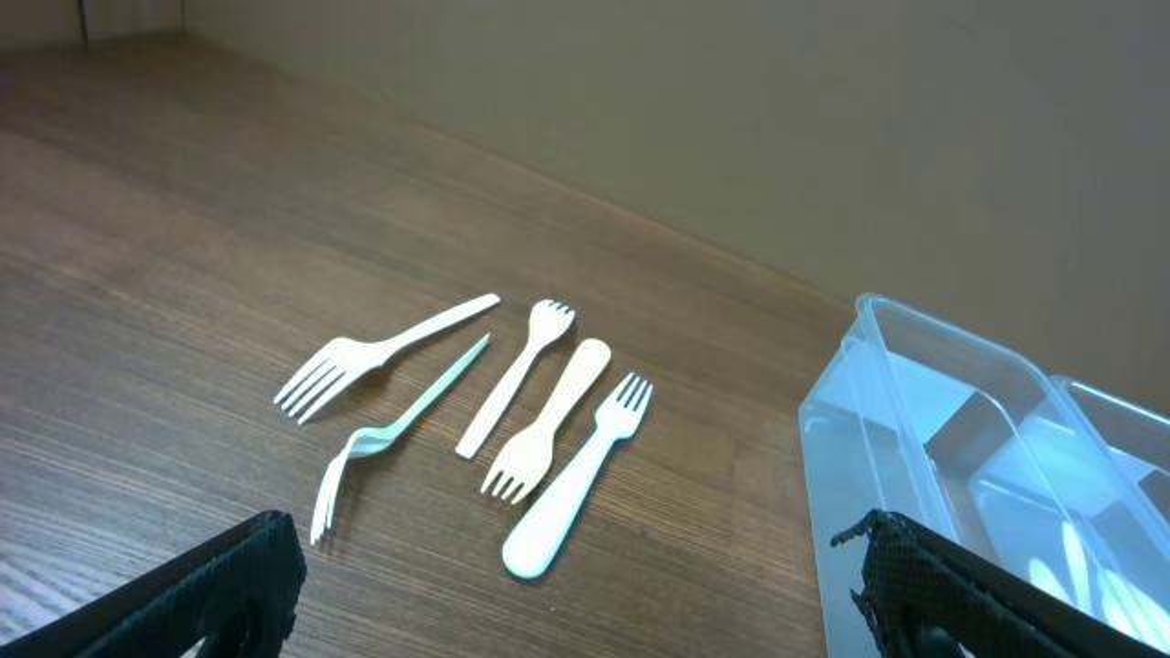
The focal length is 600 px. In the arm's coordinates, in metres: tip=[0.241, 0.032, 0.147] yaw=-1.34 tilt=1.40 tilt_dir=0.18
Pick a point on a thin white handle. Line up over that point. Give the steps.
Thin white handle: at (534, 541)
Going straight down, the gripper lands: below the picture
Error right in the picture ≈ 0.030 m
Error up in the picture ≈ 0.108 m
Picture right, in the arm's axes = (cos(yaw), sin(yaw)) = (cos(-1.34), sin(-1.34)) = (0.229, -0.973)
Picture up, in the arm's axes = (-sin(yaw), cos(yaw)) = (0.973, 0.229)
Move = error right × picture right + error up × picture up = 0.030 × (0.229, -0.973) + 0.108 × (0.973, 0.229) = (0.112, -0.004) m
Target = tip + move = (0.241, 0.032) + (0.112, -0.004) = (0.353, 0.028) m
Distance to move = √(0.112² + (-0.004)²) = 0.112 m
Lined up before the move (within 0.02 m)? 0.112 ≥ 0.02, so no
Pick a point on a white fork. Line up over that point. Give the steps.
White fork: at (348, 357)
Going straight down, the gripper lands: below the picture
Error right in the picture ≈ -0.083 m
Error up in the picture ≈ 0.187 m
Picture right, in the arm's axes = (cos(yaw), sin(yaw)) = (cos(-1.34), sin(-1.34)) = (0.229, -0.973)
Picture up, in the arm's axes = (-sin(yaw), cos(yaw)) = (0.973, 0.229)
Move = error right × picture right + error up × picture up = -0.083 × (0.229, -0.973) + 0.187 × (0.973, 0.229) = (0.163, 0.124) m
Target = tip + move = (0.241, 0.032) + (0.163, 0.124) = (0.404, 0.156) m
Distance to move = √(0.163² + 0.124²) = 0.205 m
Lined up before the move (within 0.02 m)? 0.205 ≥ 0.02, so no
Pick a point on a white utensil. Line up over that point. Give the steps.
White utensil: at (521, 463)
Going straight down, the gripper lands: below the picture
Error right in the picture ≈ 0.018 m
Error up in the picture ≈ 0.152 m
Picture right, in the arm's axes = (cos(yaw), sin(yaw)) = (cos(-1.34), sin(-1.34)) = (0.229, -0.973)
Picture up, in the arm's axes = (-sin(yaw), cos(yaw)) = (0.973, 0.229)
Move = error right × picture right + error up × picture up = 0.018 × (0.229, -0.973) + 0.152 × (0.973, 0.229) = (0.152, 0.017) m
Target = tip + move = (0.241, 0.032) + (0.152, 0.017) = (0.393, 0.049) m
Distance to move = √(0.152² + 0.017²) = 0.153 m
Lined up before the move (within 0.02 m)? 0.153 ≥ 0.02, so no
